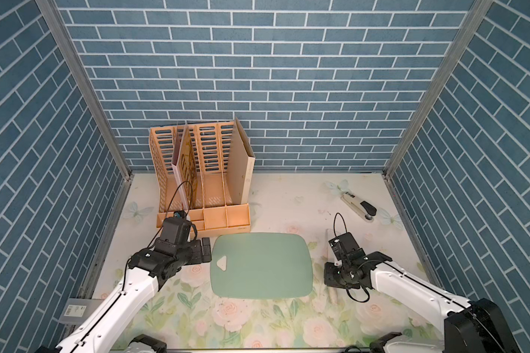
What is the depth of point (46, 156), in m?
0.767
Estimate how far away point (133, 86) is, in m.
0.964
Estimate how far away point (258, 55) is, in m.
0.880
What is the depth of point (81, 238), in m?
0.935
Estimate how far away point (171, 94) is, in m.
0.985
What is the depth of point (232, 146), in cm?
107.3
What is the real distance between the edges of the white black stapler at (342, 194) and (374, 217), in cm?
14.9
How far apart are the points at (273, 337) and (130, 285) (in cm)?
48.5
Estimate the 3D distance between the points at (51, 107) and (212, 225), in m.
0.608
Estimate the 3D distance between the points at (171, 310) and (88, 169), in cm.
57.2
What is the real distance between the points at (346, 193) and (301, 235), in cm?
27.2
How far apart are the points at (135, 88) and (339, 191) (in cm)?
88.6
